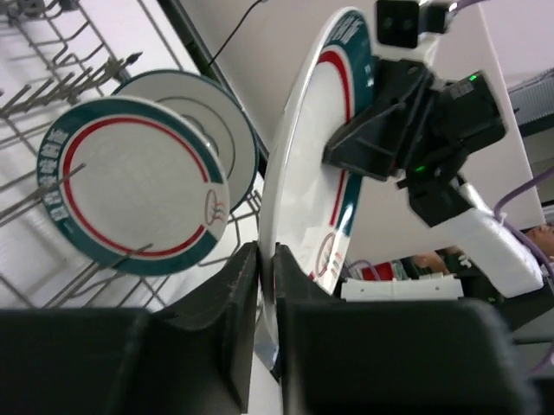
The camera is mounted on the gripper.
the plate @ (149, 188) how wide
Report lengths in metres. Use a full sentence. The width across the plate @ (149, 188) works out to 0.180 metres.
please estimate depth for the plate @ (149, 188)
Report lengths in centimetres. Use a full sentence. The plate @ (149, 188) is at a depth of 36.3 centimetres.
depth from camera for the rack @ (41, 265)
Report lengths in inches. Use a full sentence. The distance from the camera to the rack @ (41, 265) is 14.5 inches.
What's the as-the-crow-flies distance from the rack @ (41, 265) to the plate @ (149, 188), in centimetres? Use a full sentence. The estimated distance from the plate @ (149, 188) to the rack @ (41, 265) is 14.9 centimetres.
